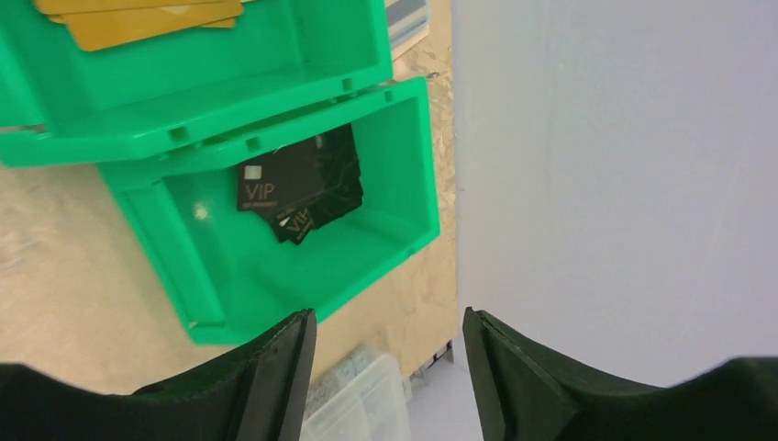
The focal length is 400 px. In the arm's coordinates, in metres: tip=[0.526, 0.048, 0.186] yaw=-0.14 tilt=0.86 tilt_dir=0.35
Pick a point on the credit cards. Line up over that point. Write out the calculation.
Credit cards: at (138, 20)
Going straight down, the gripper lands at: (203, 216)
Gap right in the image ≈ -0.016 m
Gap up in the image ≈ 0.110 m
Image right, in the arm's axes = (cos(yaw), sin(yaw)) = (cos(-0.14), sin(-0.14)) = (0.990, -0.140)
Image up, in the arm's axes = (-sin(yaw), cos(yaw)) = (0.140, 0.990)
Move = gap right × image right + gap up × image up = -0.016 × (0.990, -0.140) + 0.110 × (0.140, 0.990) = (0.000, 0.111) m
Goal = tip + move = (0.526, 0.048) + (0.000, 0.111) = (0.526, 0.159) m
Distance to move = √(0.000² + 0.111²) = 0.111 m
Already lined up (within 0.02 m)? 0.111 ≥ 0.02, so no
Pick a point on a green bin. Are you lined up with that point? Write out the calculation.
Green bin: at (229, 101)
Going straight down, the gripper lands at: (203, 216)
Gap right in the image ≈ -0.001 m
Gap up in the image ≈ 0.073 m
Image right, in the arm's axes = (cos(yaw), sin(yaw)) = (cos(-0.14), sin(-0.14)) = (0.990, -0.140)
Image up, in the arm's axes = (-sin(yaw), cos(yaw)) = (0.140, 0.990)
Move = gap right × image right + gap up × image up = -0.001 × (0.990, -0.140) + 0.073 × (0.140, 0.990) = (0.009, 0.072) m
Goal = tip + move = (0.526, 0.048) + (0.009, 0.072) = (0.535, 0.120) m
Distance to move = √(0.009² + 0.072²) = 0.073 m
Lined up (within 0.02 m)? 0.073 ≥ 0.02, so no
